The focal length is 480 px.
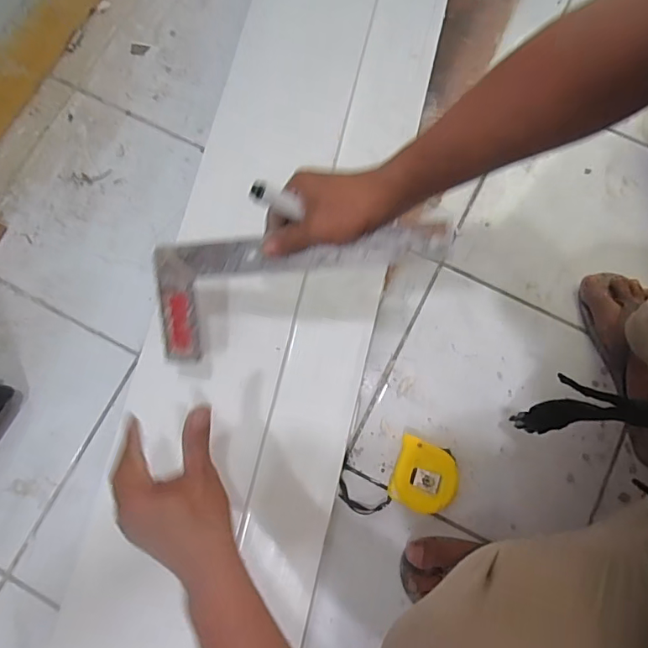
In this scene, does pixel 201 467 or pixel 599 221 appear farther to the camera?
pixel 599 221

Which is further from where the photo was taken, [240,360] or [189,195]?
[189,195]

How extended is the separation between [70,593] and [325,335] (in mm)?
427

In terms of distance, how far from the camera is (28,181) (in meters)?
0.67

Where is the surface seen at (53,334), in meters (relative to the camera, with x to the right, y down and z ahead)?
(-0.354, 0.014, 0.632)

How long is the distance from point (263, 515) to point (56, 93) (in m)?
0.66

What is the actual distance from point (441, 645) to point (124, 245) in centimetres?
59.6

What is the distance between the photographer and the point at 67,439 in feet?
1.99

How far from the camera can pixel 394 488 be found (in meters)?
0.56

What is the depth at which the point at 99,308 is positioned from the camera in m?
0.64

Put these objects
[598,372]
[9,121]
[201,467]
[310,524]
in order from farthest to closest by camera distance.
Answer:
[9,121]
[598,372]
[310,524]
[201,467]

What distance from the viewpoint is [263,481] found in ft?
1.84

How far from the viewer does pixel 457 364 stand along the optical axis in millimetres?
630

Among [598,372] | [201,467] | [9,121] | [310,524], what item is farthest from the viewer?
[9,121]

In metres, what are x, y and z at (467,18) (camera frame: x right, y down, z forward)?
(0.207, -0.438, 0.694)

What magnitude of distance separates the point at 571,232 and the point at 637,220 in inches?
3.69

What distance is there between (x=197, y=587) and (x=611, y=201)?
0.69m

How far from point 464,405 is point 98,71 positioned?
704 mm

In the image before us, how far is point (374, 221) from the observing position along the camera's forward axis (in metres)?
0.42

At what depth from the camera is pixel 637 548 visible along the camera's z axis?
297 millimetres

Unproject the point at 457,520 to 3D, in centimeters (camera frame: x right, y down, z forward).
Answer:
(16.2, 23.9, 58.5)

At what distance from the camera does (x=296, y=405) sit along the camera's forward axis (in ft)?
1.93

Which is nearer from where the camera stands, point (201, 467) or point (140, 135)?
point (201, 467)
